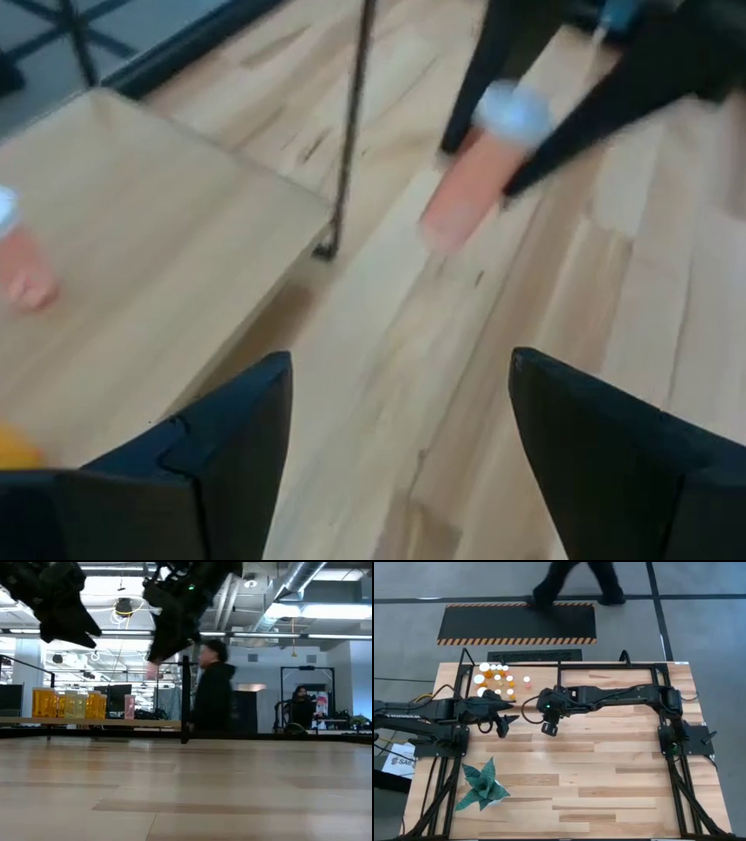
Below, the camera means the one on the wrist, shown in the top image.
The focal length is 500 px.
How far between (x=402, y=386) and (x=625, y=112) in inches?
7.57

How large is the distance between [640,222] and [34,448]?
432mm

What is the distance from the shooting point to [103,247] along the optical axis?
0.269 meters

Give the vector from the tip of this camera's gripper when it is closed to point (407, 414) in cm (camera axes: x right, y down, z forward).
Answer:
(1.4, 5.7, 18.0)

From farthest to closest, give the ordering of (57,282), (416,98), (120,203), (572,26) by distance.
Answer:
1. (572,26)
2. (416,98)
3. (120,203)
4. (57,282)

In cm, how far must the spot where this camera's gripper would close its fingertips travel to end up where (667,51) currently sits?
12.0

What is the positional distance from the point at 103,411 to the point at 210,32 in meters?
0.374

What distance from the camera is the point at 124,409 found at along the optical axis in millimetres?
220

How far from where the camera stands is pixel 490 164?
6.91 inches

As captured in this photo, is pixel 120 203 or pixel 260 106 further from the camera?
pixel 260 106

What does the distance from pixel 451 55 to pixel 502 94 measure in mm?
383

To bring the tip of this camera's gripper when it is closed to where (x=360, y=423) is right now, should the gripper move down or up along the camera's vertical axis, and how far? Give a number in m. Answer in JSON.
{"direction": "down", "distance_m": 0.061}

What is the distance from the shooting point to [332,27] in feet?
1.695

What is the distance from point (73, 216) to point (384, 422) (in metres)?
0.210

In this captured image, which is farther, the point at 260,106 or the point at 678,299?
the point at 260,106

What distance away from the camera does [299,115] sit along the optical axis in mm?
428

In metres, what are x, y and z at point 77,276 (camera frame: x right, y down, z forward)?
(-0.155, -0.002, 0.256)

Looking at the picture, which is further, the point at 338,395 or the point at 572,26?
the point at 572,26

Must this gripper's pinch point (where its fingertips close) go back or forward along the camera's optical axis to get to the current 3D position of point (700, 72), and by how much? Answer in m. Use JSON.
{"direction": "forward", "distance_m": 0.033}

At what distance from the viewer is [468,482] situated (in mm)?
273

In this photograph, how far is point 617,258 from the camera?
0.388 meters

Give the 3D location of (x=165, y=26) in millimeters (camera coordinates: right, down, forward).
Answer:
(-190, -232, 452)

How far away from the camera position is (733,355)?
13.77 inches

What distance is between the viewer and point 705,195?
448 millimetres

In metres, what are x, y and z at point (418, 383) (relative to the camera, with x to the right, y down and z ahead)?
(0.027, 0.062, 0.302)

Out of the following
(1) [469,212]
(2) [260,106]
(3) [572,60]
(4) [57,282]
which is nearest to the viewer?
(1) [469,212]

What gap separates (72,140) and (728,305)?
18.40 inches
